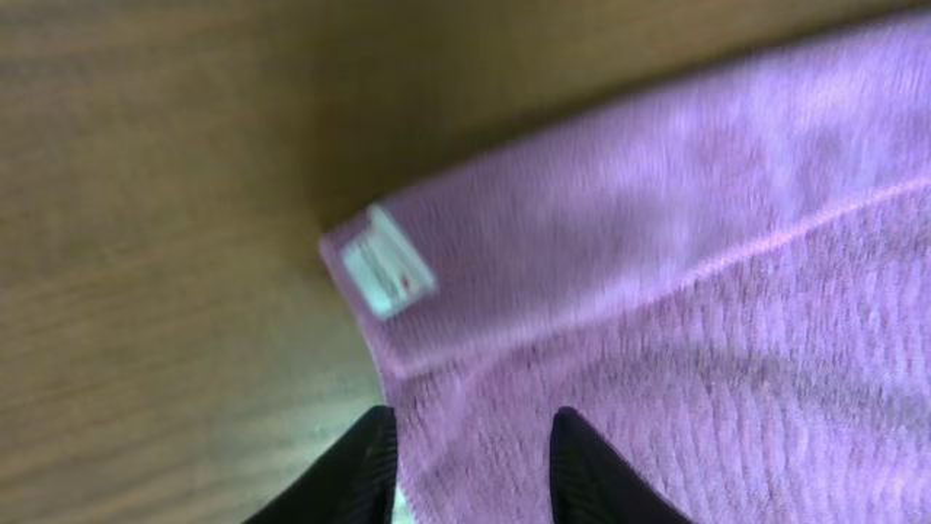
the white tag left or right of hand = left
the purple cloth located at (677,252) offset from fingertips along pointing direction = 8.2cm
the white tag vertical misalignment, end effector frame = 0.3cm up
TCP approach offset of the white tag = 6.7cm
L/R of the purple cloth w.r.t. gripper = right
